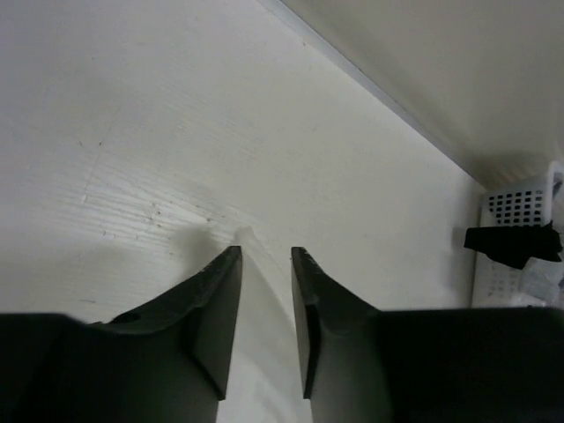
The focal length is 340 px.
From where this photo was taken, how far away is the point at (x=105, y=204), in millimetres? No need to be exact.
221 millimetres.
I need to know: is the point at (x=19, y=73) nearer the camera than the point at (x=157, y=64) is?
Yes.
Depth to the point at (x=545, y=77), please. In millimetres, please. No need to be exact.
353 millimetres.
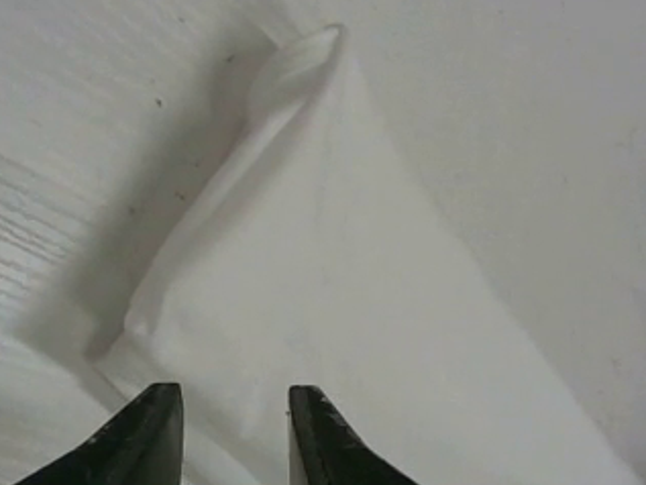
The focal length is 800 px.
From where this photo was taken, how far away is the point at (x=447, y=74), in millimetres? No need to be exact.
304 millimetres.
I need to know: is the point at (x=296, y=56) nearer the camera than the point at (x=312, y=437) is?
No.
Depth to the point at (x=188, y=186), please. In millimetres, please. No need to be exact.
212 millimetres.
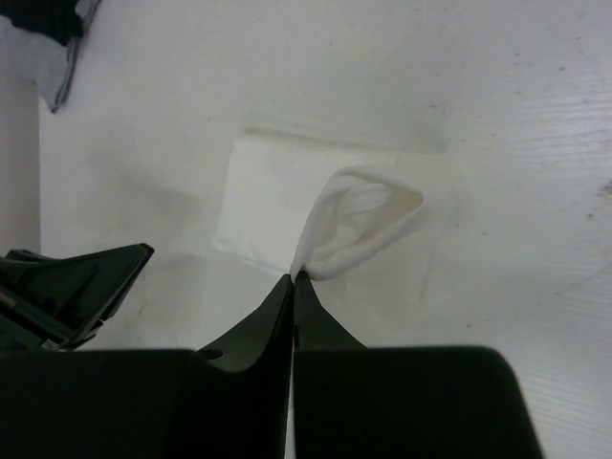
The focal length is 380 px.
From where this photo was taken, how far away is the point at (x=478, y=43), in millimetres? No need to be exact.
244 millimetres.
I need to know: is the point at (x=504, y=329) nearer the camera than the point at (x=99, y=126) is?
Yes.
Depth to the point at (x=368, y=317), please. In millimetres, please. No need to be exact.
296 millimetres.
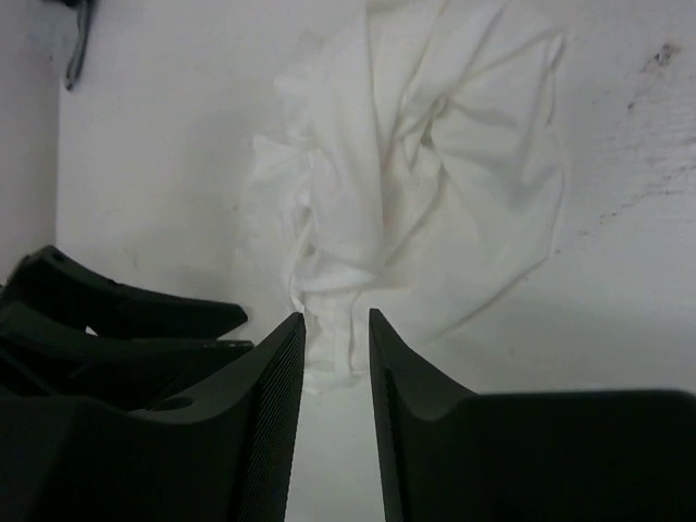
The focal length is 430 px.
From where this photo was taken, how far away is the point at (x=550, y=38), in millimetres? No need to be exact.
176 millimetres.
I need to know: is the point at (x=143, y=255) nearer the camera than the point at (x=284, y=306) is?
No.
Depth to the point at (x=406, y=102), please. In millimetres, please. No need to be exact.
215 millimetres.
